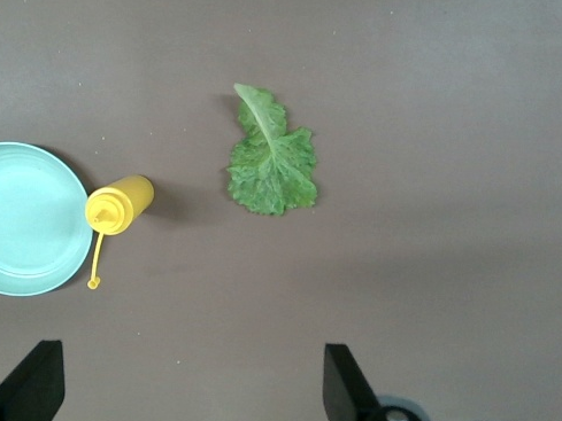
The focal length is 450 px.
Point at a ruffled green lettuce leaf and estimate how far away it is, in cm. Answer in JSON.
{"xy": [272, 156], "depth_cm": 54.3}
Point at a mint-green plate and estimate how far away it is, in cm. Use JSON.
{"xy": [15, 217], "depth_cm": 57.4}
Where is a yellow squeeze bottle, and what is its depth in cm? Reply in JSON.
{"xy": [118, 205], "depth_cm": 42.2}
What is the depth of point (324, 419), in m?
0.619
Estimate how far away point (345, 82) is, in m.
0.550
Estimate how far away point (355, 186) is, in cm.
57.0
